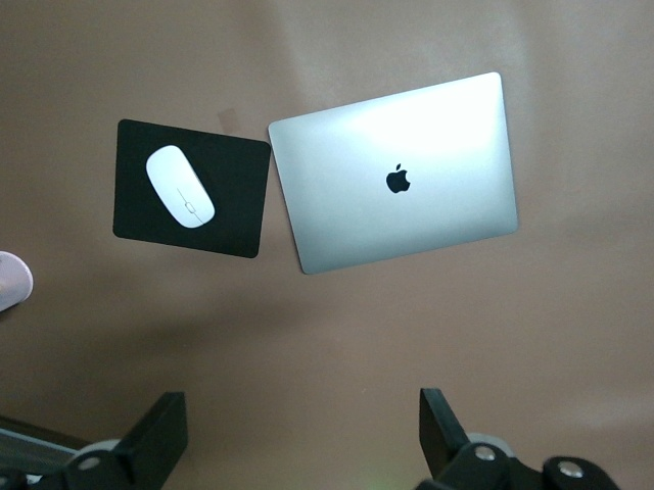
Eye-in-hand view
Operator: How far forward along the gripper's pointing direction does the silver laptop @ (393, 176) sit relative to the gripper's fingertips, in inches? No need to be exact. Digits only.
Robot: 15
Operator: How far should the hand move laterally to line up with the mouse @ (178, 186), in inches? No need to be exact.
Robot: 7 to the left
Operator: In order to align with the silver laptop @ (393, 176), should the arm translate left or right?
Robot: right
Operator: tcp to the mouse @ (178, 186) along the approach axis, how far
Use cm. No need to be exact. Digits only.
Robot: 36
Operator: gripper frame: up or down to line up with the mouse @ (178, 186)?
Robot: up
